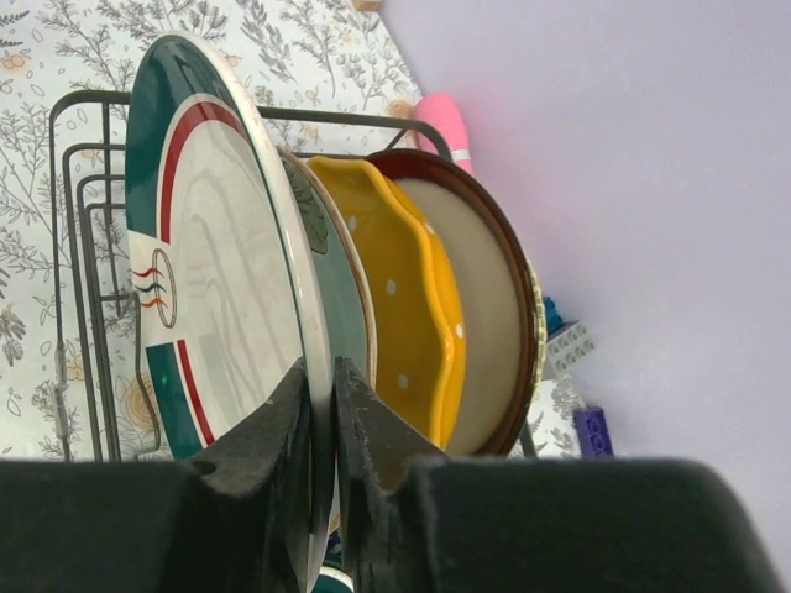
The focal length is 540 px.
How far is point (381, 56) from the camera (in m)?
0.54
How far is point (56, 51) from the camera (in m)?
0.38
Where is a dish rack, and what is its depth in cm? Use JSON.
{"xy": [94, 367], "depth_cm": 33.6}
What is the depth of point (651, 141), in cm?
39.9
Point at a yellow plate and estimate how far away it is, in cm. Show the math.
Pixel: (401, 247)
Edge pixels: (364, 160), (447, 441)
Size in the image = √((447 − 364)² + (441 − 160)²) = 293 px
Real size ≈ 13.5 cm
Depth = focal length × real size ÷ size in the image = 540 × 13.5 ÷ 293 = 24.9 cm
